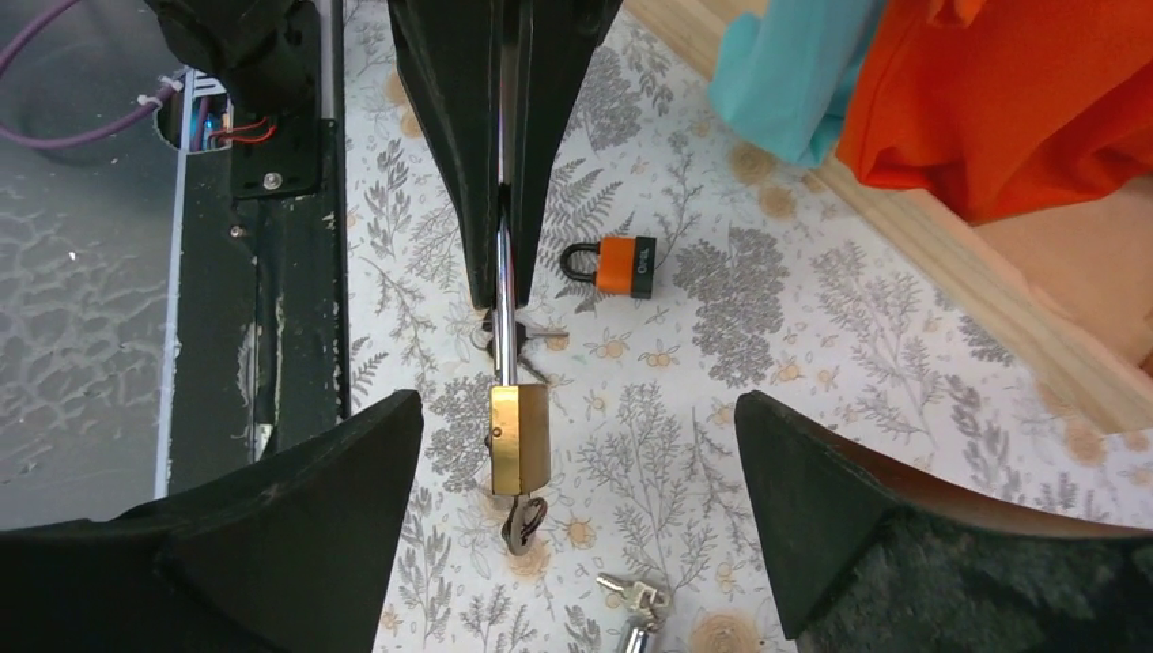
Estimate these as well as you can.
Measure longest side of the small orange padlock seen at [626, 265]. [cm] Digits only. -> 7.3
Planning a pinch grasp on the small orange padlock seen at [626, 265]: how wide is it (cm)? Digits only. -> 4.2
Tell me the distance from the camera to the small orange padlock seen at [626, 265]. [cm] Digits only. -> 43.8
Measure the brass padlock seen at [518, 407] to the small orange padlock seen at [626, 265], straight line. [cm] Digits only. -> 31.1
